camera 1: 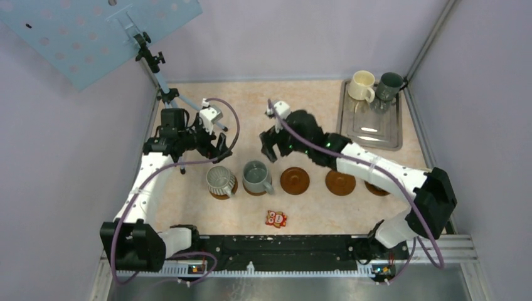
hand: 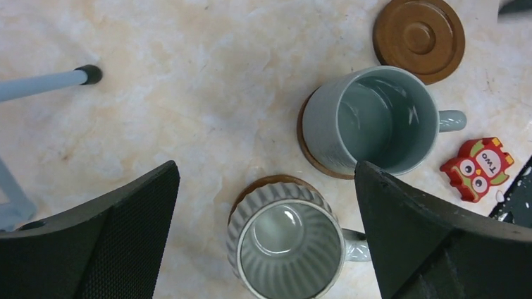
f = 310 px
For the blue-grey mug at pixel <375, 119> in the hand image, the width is 11.4cm.
